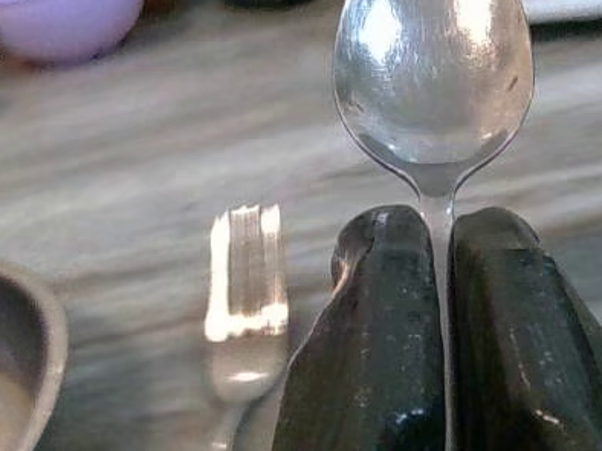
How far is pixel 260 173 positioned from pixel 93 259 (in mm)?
80

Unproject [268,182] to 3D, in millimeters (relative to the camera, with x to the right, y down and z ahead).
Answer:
(-14, -19, 280)

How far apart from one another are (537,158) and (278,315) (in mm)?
130

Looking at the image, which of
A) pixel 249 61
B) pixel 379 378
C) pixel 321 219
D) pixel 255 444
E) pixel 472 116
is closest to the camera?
pixel 379 378

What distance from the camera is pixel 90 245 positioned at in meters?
0.266

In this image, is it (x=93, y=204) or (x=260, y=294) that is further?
(x=93, y=204)

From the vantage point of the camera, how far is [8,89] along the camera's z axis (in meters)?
0.492

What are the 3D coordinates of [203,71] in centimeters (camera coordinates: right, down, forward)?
(-6.6, -10.7, 43.8)

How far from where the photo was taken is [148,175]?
0.314 m

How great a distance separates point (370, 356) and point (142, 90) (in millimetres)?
396

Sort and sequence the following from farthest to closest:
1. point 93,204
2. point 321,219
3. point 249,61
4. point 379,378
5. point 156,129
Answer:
point 249,61, point 156,129, point 93,204, point 321,219, point 379,378

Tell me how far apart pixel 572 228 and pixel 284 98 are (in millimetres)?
203

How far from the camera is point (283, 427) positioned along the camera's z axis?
0.063m

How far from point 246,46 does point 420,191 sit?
37.5cm

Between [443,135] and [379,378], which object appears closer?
[379,378]

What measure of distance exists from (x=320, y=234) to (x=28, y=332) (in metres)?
0.100

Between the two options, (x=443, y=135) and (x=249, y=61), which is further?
(x=249, y=61)

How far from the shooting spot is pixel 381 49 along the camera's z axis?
0.396ft

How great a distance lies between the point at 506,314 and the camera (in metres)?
0.066

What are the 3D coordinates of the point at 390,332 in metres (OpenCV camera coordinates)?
(0.010, 0.011, 0.066)

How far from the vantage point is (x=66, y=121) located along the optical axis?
408 mm

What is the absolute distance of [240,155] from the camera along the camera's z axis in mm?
311

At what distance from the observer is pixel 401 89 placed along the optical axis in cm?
11.9
